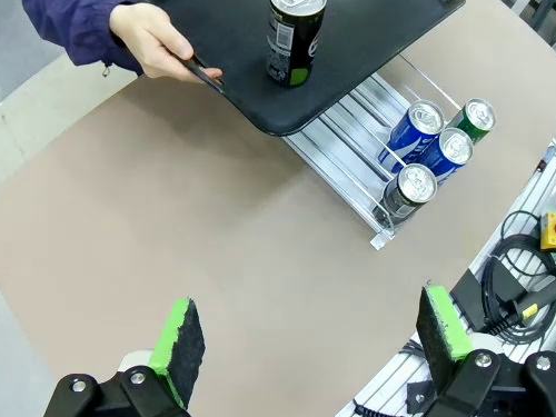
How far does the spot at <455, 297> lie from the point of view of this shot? 27.8 inches
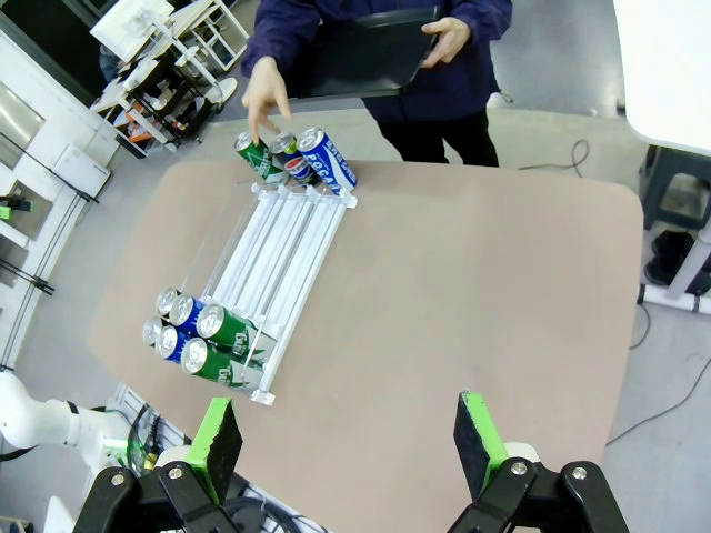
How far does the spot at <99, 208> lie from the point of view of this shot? 133.6 inches
